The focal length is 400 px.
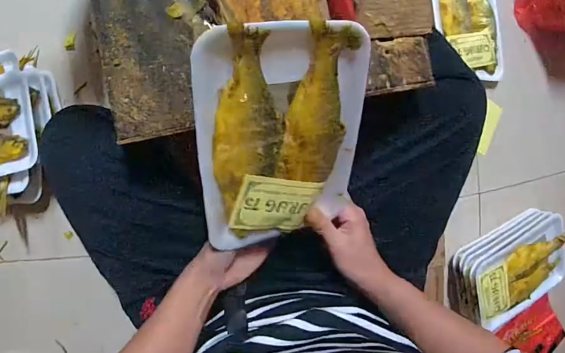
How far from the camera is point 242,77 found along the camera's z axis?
30.0 cm

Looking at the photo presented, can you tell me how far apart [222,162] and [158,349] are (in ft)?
0.669

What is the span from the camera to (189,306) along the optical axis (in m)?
0.388

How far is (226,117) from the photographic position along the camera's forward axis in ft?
1.027

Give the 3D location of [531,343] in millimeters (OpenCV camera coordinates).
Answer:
(580, 380, 709)

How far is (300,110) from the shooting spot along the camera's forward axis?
1.086 feet

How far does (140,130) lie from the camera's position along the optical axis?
377mm

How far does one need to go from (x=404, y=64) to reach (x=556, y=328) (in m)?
0.822

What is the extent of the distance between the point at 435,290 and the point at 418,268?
184mm

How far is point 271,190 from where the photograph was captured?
366 millimetres

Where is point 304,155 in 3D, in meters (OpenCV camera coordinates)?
(0.020, -0.019, 0.358)

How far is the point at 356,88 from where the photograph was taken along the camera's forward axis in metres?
0.337

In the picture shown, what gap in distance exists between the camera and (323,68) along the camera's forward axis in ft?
1.036

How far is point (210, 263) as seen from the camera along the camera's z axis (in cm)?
39.8

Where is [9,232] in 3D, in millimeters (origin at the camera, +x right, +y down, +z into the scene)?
(-474, 105, 567)
